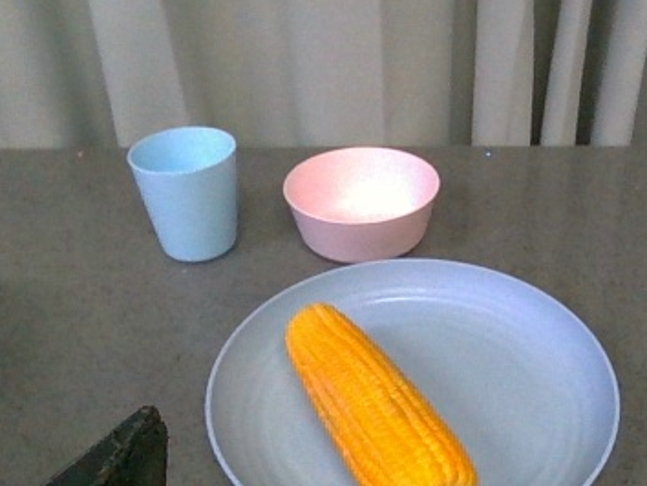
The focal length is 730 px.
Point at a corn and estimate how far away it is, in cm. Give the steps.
Position in the image: (406, 457)
Edges: (335, 442), (419, 391)
Apparent size = sqrt((419 - 335)^2 + (442 - 391)^2) = 98 px
Physical size ≈ 4.9 cm
Distance from the camera = focal length * physical size / apparent size = 730 * 4.9 / 98 = 36.5 cm
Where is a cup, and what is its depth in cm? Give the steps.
Position in the image: (187, 232)
Edges: (180, 128), (187, 260)
Apparent size = sqrt((187 - 180)^2 + (260 - 128)^2) = 132 px
Physical size ≈ 10.4 cm
Distance from the camera = focal length * physical size / apparent size = 730 * 10.4 / 132 = 57.5 cm
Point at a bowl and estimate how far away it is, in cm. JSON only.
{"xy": [360, 201], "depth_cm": 61.2}
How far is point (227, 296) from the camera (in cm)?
51.7
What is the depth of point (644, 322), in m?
0.49
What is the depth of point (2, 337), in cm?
48.1
